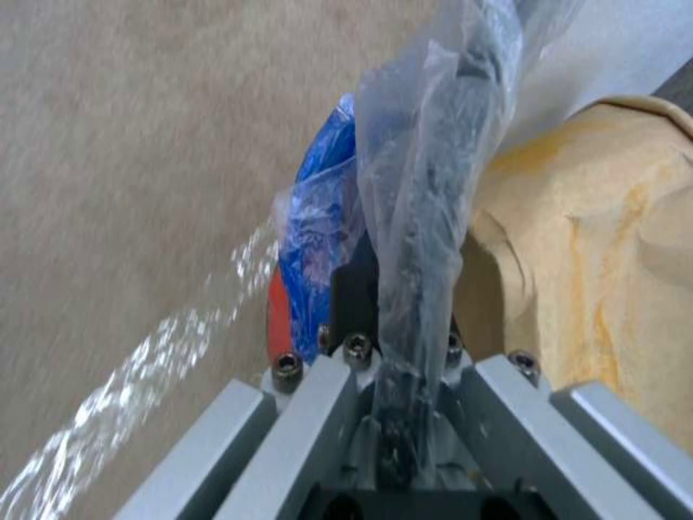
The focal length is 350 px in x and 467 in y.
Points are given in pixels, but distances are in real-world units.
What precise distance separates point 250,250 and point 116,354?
0.488ft

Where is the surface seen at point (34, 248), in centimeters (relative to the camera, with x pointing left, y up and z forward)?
(28.0, 0.8, 31.3)

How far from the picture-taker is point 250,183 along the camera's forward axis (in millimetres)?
421

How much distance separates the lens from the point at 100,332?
31.9cm

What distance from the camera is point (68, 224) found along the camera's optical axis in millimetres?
329

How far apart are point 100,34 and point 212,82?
0.120m

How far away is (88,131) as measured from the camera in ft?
1.174

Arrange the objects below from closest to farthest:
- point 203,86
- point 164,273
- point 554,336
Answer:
1. point 554,336
2. point 164,273
3. point 203,86

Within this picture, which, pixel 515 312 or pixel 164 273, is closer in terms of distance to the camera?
pixel 515 312

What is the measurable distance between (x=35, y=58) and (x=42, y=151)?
0.080 m

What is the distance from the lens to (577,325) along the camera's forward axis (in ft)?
0.336

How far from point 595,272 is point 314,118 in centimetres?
43.2

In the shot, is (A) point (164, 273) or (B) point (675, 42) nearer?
(B) point (675, 42)

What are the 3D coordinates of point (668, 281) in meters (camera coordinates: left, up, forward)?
(-0.092, -0.005, 0.099)

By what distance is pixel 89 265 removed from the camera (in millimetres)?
328

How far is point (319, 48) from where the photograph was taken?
1.738 ft

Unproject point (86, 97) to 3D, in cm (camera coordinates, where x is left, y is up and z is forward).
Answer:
(27.2, 12.7, 36.6)

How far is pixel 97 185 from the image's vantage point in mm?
349

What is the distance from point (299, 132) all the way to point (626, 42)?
0.396 metres

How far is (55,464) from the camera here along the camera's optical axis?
11.21 inches

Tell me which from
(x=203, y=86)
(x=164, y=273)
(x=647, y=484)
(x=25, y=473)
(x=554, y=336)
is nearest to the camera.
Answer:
(x=647, y=484)

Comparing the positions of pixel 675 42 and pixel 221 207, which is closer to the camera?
pixel 675 42

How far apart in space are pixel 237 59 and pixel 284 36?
3.32 inches
